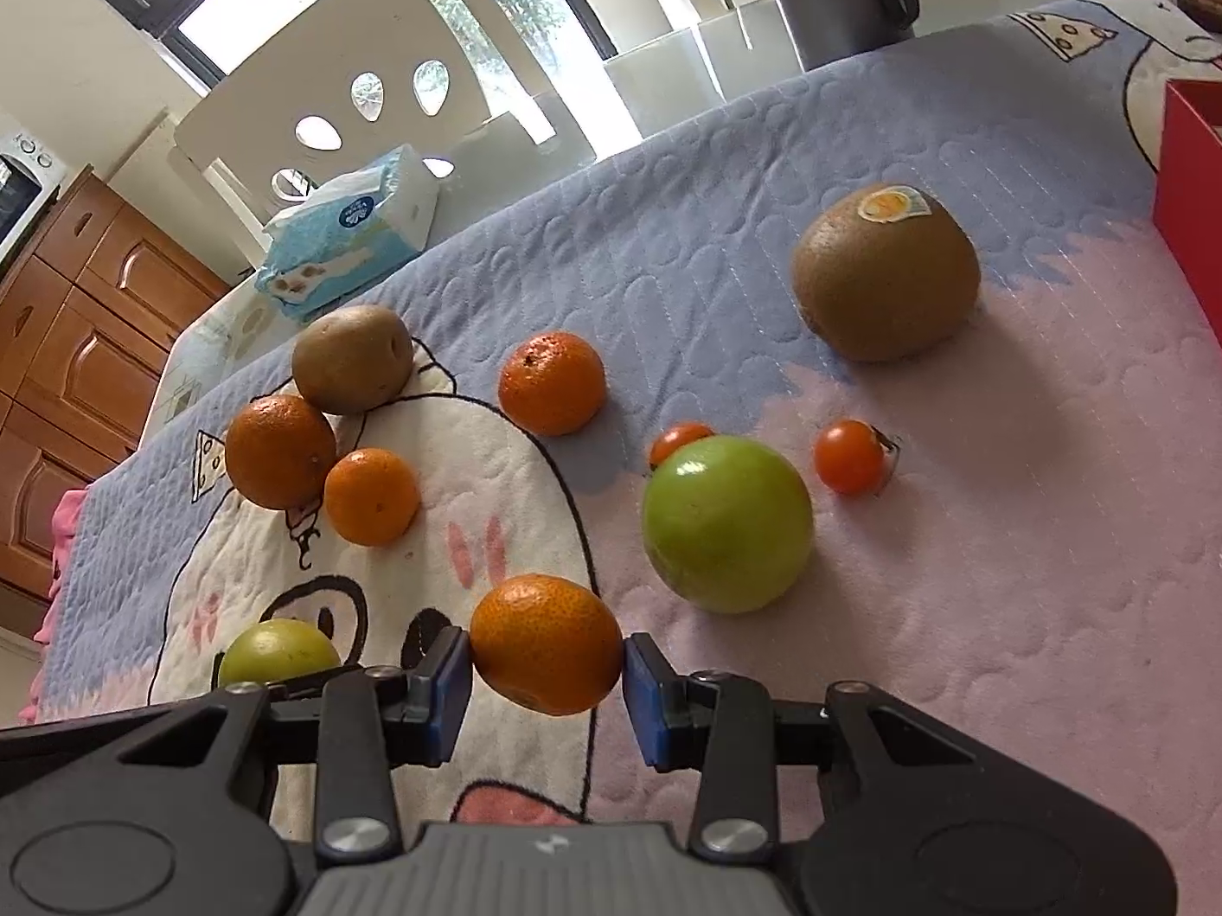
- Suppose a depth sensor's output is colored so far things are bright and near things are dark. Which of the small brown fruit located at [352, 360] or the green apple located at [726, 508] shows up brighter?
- The small brown fruit
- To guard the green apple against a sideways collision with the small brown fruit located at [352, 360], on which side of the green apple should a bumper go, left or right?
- Left
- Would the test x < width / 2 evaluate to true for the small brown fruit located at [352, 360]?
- Yes
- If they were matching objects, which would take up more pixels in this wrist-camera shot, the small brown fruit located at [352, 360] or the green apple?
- The green apple
